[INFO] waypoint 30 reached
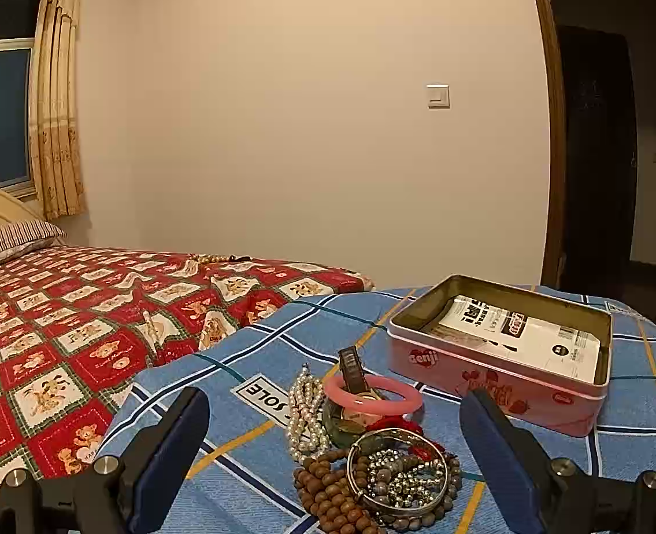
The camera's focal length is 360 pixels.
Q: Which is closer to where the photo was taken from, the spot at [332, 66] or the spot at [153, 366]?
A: The spot at [153, 366].
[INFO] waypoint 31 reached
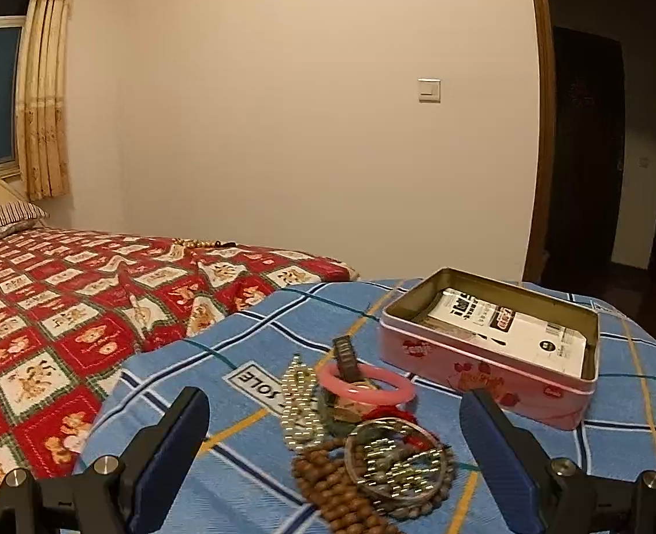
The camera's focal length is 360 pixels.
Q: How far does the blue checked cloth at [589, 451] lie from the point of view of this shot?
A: 18.1 cm.
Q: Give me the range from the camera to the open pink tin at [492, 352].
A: 24.8 cm.
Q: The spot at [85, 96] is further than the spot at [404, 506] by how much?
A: 151.5 cm.
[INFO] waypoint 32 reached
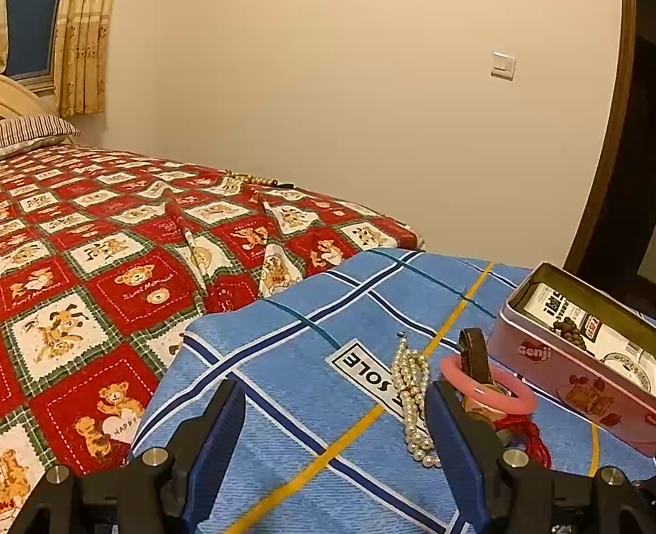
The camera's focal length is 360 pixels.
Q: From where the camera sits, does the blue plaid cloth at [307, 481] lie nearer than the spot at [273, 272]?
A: Yes.
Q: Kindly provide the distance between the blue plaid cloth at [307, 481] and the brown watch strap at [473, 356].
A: 13.6 cm.
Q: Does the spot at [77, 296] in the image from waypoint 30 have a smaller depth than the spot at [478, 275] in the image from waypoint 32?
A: No.
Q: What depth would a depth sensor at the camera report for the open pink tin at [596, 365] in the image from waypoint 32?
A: 20.3 cm.
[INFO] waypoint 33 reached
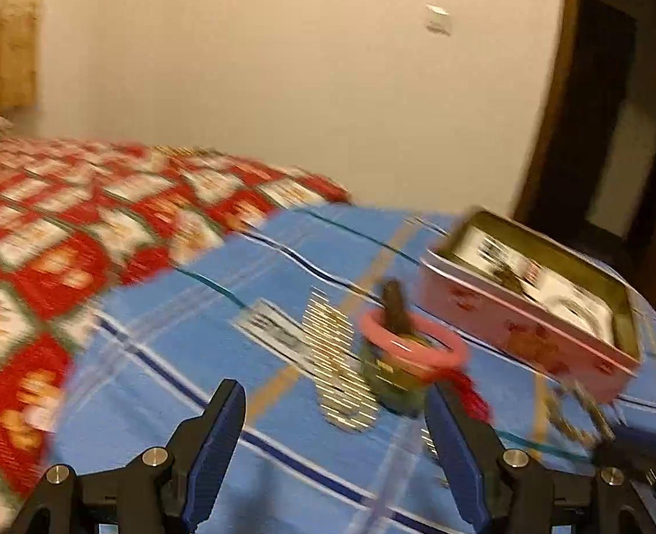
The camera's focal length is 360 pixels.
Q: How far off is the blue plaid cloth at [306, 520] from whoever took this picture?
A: 12.2 cm.
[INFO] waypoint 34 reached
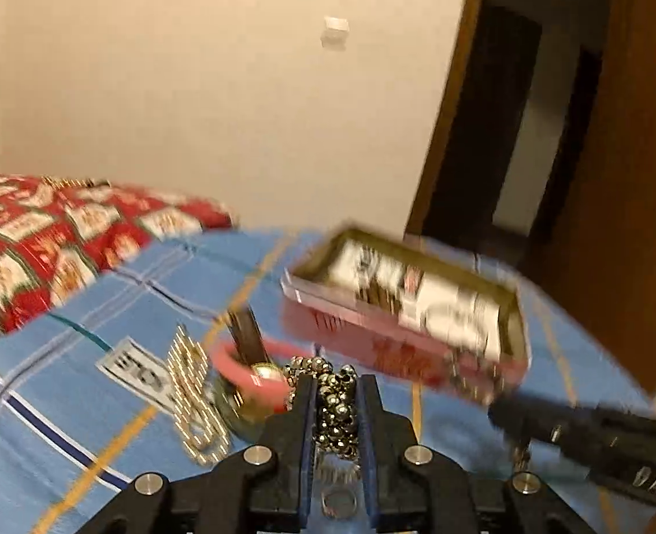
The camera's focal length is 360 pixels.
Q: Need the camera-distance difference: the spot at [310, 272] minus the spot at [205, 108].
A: -94.1 cm.
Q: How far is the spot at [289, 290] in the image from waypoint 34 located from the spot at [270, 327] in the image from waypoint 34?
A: 3.9 cm.
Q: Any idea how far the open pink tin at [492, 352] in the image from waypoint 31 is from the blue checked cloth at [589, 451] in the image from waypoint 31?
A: 11.4 cm.
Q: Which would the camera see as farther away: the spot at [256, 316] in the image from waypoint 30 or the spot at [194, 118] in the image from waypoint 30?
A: The spot at [194, 118] in the image from waypoint 30.
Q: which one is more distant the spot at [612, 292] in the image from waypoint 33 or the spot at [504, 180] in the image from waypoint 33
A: The spot at [504, 180] in the image from waypoint 33.
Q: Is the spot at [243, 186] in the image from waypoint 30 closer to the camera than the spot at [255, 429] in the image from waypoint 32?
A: No.
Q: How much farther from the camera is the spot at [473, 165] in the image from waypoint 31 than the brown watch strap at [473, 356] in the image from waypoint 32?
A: 103.8 cm.
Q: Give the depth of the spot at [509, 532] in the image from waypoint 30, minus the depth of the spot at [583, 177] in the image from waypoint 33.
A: -216.3 cm.
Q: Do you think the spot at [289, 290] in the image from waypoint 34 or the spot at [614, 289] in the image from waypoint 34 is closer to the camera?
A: The spot at [289, 290] in the image from waypoint 34.
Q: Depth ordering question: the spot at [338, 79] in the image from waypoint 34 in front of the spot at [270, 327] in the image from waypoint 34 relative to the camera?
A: No.
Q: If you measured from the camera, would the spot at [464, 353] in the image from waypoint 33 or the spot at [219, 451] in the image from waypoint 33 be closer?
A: The spot at [219, 451] in the image from waypoint 33.
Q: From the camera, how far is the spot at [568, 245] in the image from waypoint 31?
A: 244.7 cm.
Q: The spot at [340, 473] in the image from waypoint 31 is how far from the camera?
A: 17.3 cm.
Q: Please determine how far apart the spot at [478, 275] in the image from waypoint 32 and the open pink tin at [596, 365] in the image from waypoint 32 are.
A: 18.8 cm.
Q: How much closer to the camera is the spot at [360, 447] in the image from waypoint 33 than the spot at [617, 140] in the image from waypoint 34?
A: 90.4 cm.
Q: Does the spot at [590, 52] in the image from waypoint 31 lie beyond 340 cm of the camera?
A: No.
